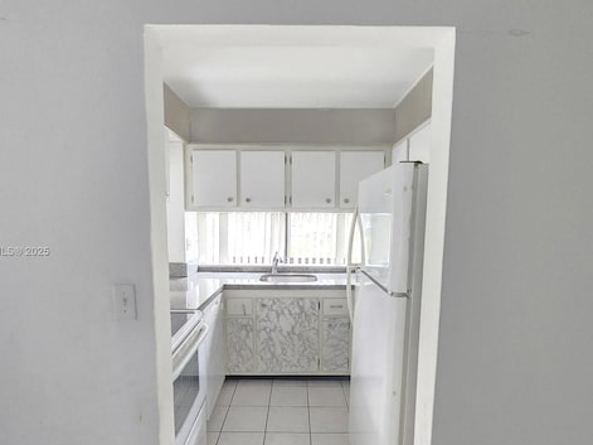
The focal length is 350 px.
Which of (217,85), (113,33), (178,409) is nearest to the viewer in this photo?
(113,33)

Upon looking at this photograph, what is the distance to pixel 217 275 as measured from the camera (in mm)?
3353

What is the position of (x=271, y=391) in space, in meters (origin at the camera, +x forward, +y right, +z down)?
(2.78, -0.21, 1.41)

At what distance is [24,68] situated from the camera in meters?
1.05

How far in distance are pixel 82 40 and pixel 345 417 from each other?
2.56 meters

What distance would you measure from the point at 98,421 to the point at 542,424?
56.8 inches

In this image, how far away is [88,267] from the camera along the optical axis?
1065 mm

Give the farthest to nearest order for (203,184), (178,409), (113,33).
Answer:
(203,184) > (178,409) > (113,33)

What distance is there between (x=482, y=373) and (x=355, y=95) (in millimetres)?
2373

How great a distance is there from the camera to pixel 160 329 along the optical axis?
110cm

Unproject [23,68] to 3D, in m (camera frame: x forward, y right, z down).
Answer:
(1.05, -0.80, -0.44)

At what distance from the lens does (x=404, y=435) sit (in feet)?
4.21

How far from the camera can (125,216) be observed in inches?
41.6

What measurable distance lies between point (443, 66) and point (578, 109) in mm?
400

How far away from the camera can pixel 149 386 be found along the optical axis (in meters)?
1.08

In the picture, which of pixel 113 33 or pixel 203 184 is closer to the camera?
pixel 113 33

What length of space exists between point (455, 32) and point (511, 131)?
1.07ft

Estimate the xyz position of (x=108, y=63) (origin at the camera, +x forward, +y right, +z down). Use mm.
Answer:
(1046, -545, -452)

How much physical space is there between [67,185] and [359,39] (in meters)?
0.99

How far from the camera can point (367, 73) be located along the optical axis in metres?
2.48

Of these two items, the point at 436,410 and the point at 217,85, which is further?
the point at 217,85

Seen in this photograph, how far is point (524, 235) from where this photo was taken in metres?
1.07

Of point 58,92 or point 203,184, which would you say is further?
point 203,184
